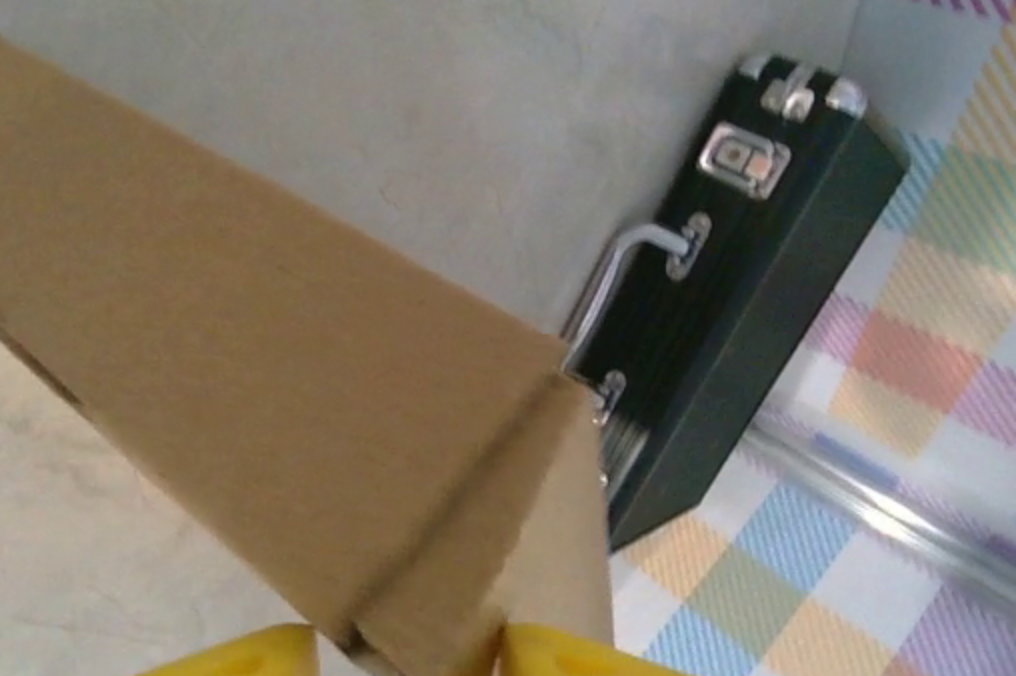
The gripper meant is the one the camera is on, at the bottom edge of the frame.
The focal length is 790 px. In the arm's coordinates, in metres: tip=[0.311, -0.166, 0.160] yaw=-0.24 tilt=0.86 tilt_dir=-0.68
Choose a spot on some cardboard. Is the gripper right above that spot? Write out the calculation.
Cardboard: pixel (385, 441)
Going straight down, the gripper lands at: (409, 665)
Error right in the image ≈ 0.013 m (as if seen from straight overhead; perspective puts the point's pixel left of the landing spot)
Error up in the image ≈ 0.017 m
Image right, in the arm's axes = (cos(yaw), sin(yaw)) = (cos(-0.24), sin(-0.24)) = (0.971, -0.238)
Image up, in the arm's axes = (-sin(yaw), cos(yaw)) = (0.238, 0.971)
Move = error right * image right + error up * image up = 0.013 * (0.971, -0.238) + 0.017 * (0.238, 0.971) = (0.017, 0.013) m
Goal = tip + move = (0.311, -0.166) + (0.017, 0.013) = (0.328, -0.153) m
Length of the move = sqrt(0.017^2 + 0.013^2) = 0.021 m
Lined up (within 0.02 m)? 0.021 >= 0.02, so no
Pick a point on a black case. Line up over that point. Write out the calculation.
Black case: pixel (697, 335)
Going straight down, the gripper lands at: (409, 665)
Error right in the image ≈ 0.295 m
Error up in the image ≈ -0.189 m (as if seen from straight overhead; perspective puts the point's pixel above the landing spot)
Image right, in the arm's axes = (cos(yaw), sin(yaw)) = (cos(-0.24), sin(-0.24)) = (0.971, -0.238)
Image up, in the arm's axes = (-sin(yaw), cos(yaw)) = (0.238, 0.971)
Move = error right * image right + error up * image up = 0.295 * (0.971, -0.238) + (-0.189) * (0.238, 0.971) = (0.241, -0.254) m
Goal = tip + move = (0.311, -0.166) + (0.241, -0.254) = (0.552, -0.420) m
Length of the move = sqrt(0.241^2 + (-0.254)^2) = 0.350 m
Lined up before moving (within 0.02 m)? 0.350 >= 0.02, so no
